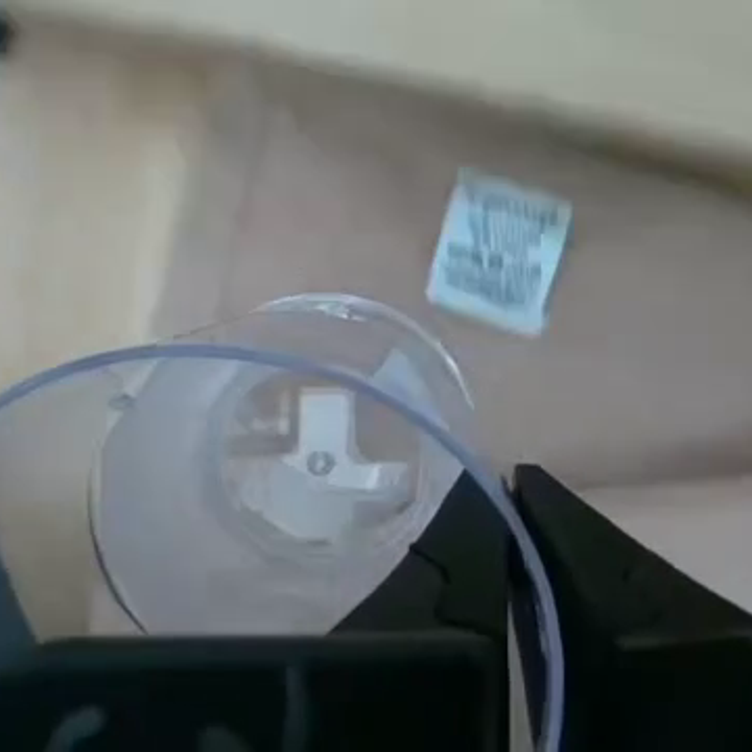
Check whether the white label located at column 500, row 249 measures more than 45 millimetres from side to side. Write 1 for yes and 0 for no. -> 0
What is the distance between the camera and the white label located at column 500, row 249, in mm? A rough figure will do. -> 146 millimetres
